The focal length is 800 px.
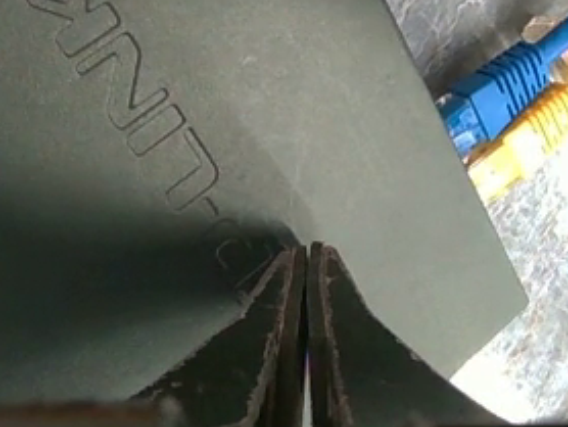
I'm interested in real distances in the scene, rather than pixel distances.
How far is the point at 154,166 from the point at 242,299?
3.1 cm

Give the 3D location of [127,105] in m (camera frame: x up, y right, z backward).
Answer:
(0.018, -0.025, -0.131)

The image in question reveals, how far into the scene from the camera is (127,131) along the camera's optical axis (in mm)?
132

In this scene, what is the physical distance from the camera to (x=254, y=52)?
13.8 cm

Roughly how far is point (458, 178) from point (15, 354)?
0.092 m

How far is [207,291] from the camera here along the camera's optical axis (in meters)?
0.147

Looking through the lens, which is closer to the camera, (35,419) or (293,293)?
(35,419)

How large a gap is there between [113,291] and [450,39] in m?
0.100

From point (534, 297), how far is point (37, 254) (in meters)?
0.144

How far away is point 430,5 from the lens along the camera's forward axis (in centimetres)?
18.1

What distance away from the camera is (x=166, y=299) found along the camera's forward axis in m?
0.144

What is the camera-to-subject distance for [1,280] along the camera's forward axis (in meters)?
0.130

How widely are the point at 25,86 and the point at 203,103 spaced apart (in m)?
0.029

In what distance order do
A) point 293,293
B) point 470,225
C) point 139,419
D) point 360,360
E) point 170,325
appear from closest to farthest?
point 139,419, point 360,360, point 293,293, point 170,325, point 470,225

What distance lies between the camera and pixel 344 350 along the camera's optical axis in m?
0.098

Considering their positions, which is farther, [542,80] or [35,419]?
[542,80]

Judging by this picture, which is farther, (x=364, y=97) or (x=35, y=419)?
(x=364, y=97)

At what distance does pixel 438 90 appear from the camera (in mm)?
189

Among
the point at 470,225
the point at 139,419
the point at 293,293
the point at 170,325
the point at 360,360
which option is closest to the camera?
the point at 139,419

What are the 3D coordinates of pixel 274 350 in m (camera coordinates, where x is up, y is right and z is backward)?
(-0.017, -0.001, -0.099)

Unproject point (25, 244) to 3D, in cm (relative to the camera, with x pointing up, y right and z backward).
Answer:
(-0.5, -4.1, -13.0)

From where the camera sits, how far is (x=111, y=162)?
0.132 m
